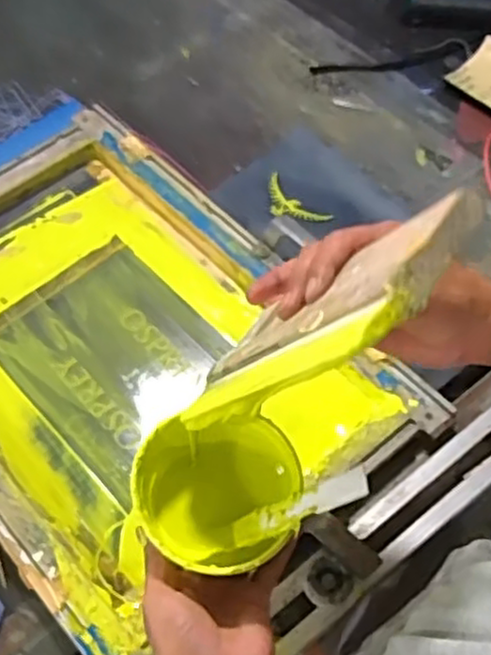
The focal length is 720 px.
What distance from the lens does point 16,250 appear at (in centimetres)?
77.4

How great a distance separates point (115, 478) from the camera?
0.638m

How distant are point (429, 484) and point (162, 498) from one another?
9.84 inches

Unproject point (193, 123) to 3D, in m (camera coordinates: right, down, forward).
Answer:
(-0.068, -0.238, 0.891)

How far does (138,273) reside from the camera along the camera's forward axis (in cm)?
76.7

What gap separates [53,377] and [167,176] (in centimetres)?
27.1

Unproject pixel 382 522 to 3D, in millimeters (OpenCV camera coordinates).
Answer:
(113, 168, 603)

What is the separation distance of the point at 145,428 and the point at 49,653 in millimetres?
220

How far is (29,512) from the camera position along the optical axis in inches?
23.39

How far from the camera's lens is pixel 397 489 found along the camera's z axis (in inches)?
24.52

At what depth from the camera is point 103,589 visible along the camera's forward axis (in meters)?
0.579

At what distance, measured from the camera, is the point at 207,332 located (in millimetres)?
734

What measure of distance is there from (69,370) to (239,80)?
43.8cm

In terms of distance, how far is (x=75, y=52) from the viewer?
0.925 m

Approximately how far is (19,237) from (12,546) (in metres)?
0.354

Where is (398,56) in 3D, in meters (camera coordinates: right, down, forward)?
(0.183, -0.328, 0.961)

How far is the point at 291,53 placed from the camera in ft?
3.148
